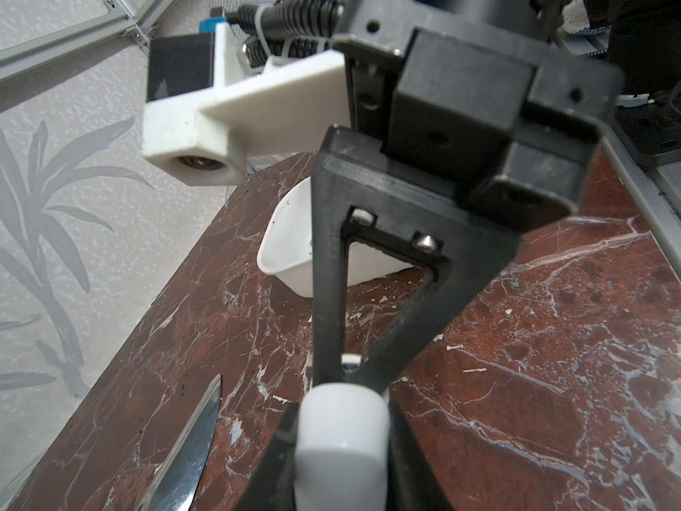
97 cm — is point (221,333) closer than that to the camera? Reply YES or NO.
YES
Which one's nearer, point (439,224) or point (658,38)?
point (439,224)
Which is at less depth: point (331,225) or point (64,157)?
point (331,225)
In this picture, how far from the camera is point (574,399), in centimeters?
16.5 cm
